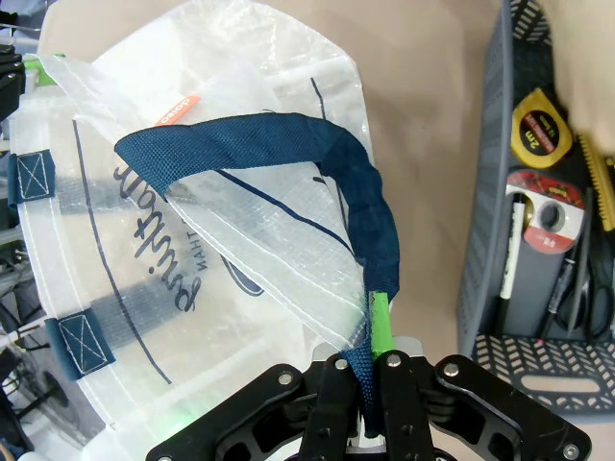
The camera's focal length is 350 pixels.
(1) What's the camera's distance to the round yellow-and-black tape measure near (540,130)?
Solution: I'd say 0.244 m.
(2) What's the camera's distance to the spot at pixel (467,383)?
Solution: I'd say 0.087 m.
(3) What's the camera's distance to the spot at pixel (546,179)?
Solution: I'd say 0.254 m.
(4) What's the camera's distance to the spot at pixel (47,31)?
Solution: I'd say 0.387 m.
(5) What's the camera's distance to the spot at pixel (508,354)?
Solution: I'd say 0.267 m.
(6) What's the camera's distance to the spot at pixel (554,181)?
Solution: I'd say 0.253 m.
